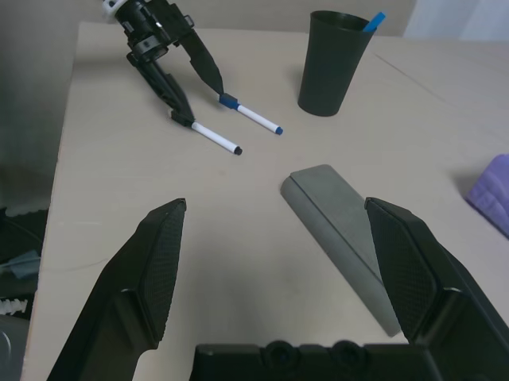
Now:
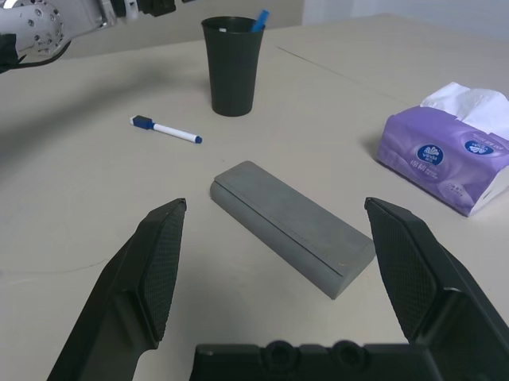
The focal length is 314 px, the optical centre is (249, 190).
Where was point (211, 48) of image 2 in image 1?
[317, 41]
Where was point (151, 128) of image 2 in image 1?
[235, 109]
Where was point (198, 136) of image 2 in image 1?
[279, 127]
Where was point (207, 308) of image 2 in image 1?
[257, 303]
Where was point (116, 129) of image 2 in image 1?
[202, 102]
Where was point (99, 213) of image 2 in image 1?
[171, 179]
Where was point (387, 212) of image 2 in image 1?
on the gripper
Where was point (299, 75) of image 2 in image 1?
[394, 89]
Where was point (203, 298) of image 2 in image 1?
[254, 292]
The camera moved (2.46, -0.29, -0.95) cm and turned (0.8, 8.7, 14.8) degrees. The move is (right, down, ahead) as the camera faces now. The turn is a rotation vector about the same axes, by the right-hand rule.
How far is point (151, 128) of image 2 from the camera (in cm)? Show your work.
Match in image 1: (235, 109)
Lens distortion: small
Without the rotation = (235, 109) rotated by (-0.8, -8.7, -14.8) degrees = (167, 124)
Shift in x = 167 − 151 = 16 px
Pixels from centre = 167 − 249 = -82 px
Depth = (focal length × move right − pixels from centre × move ahead) / shift = (314 × 2.46 − (-82) × (-0.95)) / 16 = (772.44 − 77.9) / 16 = 694.54 / 16 = 43.4 cm
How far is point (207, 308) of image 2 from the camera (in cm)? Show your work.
Match in image 1: (257, 303)
Lens distortion: small
Without the rotation = (257, 303) rotated by (-0.8, -8.7, -14.8) degrees = (239, 308)
Shift in x = 239 − 207 = 32 px
Pixels from centre = 239 − 249 = -10 px
Depth = (focal length × move right − pixels from centre × move ahead) / shift = (314 × 2.46 − (-10) × (-0.95)) / 32 = (772.44 − 9.5) / 32 = 762.94 / 32 = 23.8 cm
